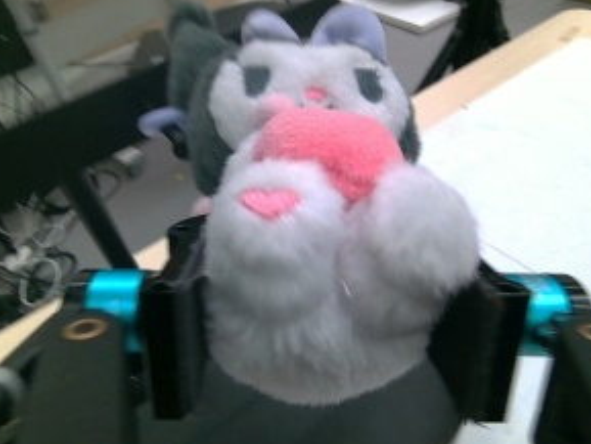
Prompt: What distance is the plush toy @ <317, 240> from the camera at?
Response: 7.5cm

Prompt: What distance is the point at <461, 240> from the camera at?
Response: 7.9cm

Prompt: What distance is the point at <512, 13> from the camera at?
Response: 201.2cm

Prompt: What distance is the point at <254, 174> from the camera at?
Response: 8.0cm

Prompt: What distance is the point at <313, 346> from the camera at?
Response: 7.8cm

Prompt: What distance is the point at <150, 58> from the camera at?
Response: 203.4cm

